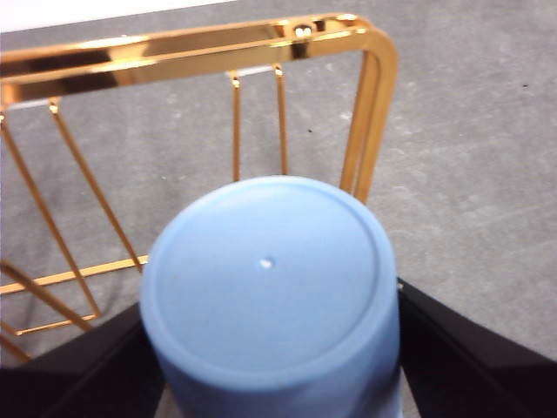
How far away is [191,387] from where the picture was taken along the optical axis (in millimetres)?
77

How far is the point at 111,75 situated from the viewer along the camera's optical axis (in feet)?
0.30

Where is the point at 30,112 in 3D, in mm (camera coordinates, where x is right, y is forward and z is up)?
(-242, 378, 92)

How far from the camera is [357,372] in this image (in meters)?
0.08

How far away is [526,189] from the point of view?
311mm

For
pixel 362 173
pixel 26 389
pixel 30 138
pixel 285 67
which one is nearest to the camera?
pixel 26 389

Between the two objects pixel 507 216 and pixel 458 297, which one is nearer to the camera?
pixel 458 297

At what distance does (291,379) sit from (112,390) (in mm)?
42

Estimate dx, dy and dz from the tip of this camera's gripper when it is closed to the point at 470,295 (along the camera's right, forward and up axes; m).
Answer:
(0.118, 0.120, -0.028)

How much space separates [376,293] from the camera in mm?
81

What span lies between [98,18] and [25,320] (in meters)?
0.41

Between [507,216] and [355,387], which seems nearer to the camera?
[355,387]

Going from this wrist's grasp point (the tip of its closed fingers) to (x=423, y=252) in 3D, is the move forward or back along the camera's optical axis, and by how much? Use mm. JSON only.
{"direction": "forward", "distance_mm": 142}

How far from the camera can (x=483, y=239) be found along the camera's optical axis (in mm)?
282

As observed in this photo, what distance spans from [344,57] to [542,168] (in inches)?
9.00

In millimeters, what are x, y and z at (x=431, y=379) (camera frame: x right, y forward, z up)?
(37, 100, -43)

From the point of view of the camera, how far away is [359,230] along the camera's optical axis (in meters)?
0.09

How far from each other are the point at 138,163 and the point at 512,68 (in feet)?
1.28

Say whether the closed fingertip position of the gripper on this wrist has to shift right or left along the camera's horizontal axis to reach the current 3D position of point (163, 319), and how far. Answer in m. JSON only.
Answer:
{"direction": "left", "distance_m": 0.025}

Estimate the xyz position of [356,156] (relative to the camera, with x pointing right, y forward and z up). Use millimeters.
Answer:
(32, 177, 24)

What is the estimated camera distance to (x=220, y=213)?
3.87 inches

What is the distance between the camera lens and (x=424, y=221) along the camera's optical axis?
0.959 ft

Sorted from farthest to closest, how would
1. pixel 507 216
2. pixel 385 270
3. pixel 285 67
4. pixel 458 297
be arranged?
pixel 285 67, pixel 507 216, pixel 458 297, pixel 385 270

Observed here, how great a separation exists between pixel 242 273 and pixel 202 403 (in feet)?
0.09

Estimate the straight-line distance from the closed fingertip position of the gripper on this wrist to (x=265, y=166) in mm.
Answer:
206

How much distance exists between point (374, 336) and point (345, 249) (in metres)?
0.02

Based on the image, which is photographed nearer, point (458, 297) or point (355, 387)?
point (355, 387)
